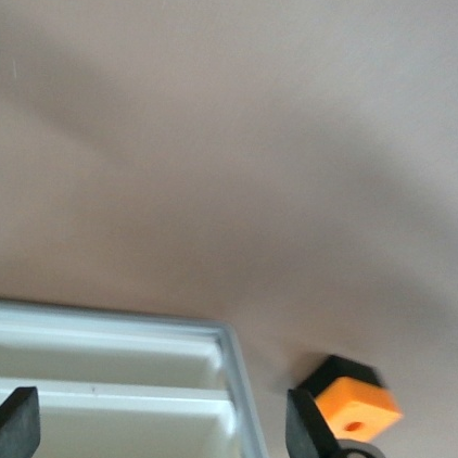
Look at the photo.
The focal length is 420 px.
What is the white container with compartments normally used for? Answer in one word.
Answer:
Storage
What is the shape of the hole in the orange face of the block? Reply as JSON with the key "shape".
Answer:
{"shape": "round"}
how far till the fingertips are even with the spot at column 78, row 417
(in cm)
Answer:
I'd say 18.6 centimetres.
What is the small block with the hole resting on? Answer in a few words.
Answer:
A plain, pale brownish-grey surface
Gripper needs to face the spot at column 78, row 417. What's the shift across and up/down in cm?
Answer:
8.4 centimetres to the left and 9.5 centimetres down to line up with the spot at column 78, row 417.
